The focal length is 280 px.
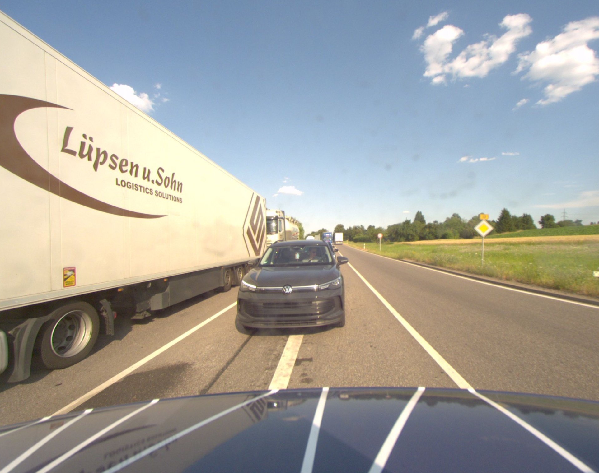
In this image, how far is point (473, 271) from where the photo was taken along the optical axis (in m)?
11.4

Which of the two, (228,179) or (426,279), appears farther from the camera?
(426,279)

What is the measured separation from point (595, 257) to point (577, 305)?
36.5 ft

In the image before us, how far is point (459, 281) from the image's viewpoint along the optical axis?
34.4 feet

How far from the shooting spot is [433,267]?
48.9 feet

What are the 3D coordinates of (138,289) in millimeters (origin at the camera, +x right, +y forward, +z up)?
(-2783, 5224, -937)

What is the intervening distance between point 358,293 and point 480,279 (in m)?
5.13

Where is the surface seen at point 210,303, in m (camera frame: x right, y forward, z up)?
(-2.57, 8.52, -1.96)

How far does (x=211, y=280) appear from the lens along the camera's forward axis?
8.36 meters

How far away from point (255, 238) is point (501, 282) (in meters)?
9.86

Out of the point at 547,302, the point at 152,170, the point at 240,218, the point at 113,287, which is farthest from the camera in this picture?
the point at 240,218

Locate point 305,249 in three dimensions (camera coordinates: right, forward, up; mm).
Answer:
(154, 6224, -293)

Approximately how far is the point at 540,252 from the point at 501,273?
10189 mm

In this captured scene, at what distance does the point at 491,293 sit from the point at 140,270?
900cm

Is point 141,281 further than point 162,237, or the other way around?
point 162,237

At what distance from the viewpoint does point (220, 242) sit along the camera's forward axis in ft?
29.5

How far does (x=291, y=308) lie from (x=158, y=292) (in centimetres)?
341

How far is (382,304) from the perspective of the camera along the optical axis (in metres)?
7.13

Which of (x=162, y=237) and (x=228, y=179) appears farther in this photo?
(x=228, y=179)

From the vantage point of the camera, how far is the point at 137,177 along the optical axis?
17.5 ft

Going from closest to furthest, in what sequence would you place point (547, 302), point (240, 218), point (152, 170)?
point (152, 170), point (547, 302), point (240, 218)

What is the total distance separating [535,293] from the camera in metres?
7.32

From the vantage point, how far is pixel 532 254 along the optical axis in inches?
664
